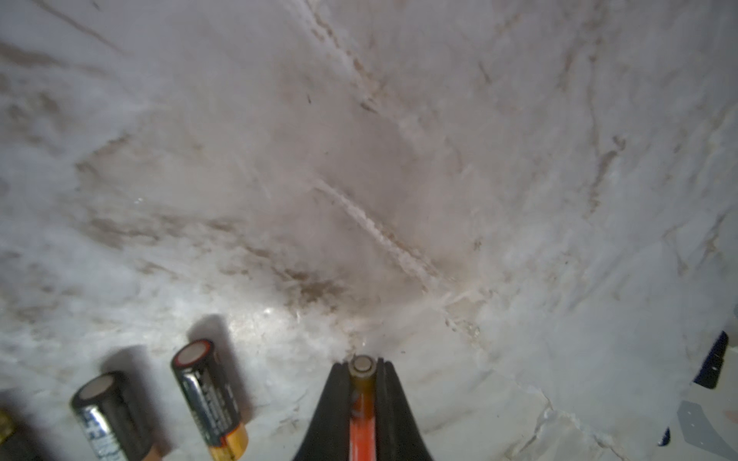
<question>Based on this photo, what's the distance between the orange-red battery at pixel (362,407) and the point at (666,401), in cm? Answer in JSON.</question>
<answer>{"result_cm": 27.5}</answer>
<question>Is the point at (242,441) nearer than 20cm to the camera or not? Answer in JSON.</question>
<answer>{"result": true}</answer>
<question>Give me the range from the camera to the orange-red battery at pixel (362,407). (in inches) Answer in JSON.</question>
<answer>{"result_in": 3.2}</answer>
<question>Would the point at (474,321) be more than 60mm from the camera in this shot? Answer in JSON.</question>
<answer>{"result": true}</answer>
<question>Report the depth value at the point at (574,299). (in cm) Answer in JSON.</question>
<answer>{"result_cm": 14.4}</answer>
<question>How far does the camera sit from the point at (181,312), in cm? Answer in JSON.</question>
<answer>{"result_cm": 9.7}</answer>
